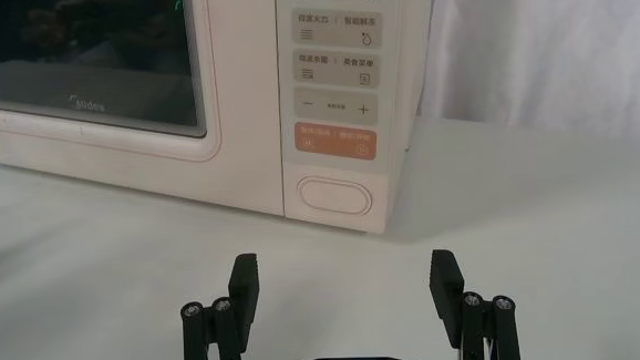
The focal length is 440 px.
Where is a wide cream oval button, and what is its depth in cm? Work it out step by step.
Pixel: (322, 194)
Edge pixels: (298, 190), (370, 201)
Size in the image = √((370 − 298)² + (201 − 190)²) = 73 px
Physical size ≈ 5.5 cm
Distance = focal length × physical size ÷ size in the image = 440 × 5.5 ÷ 73 = 33.2 cm
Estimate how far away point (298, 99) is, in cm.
30.1
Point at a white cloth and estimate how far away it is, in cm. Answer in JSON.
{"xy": [554, 33], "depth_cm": 55.7}
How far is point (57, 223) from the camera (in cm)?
35.9
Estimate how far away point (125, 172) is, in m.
0.379
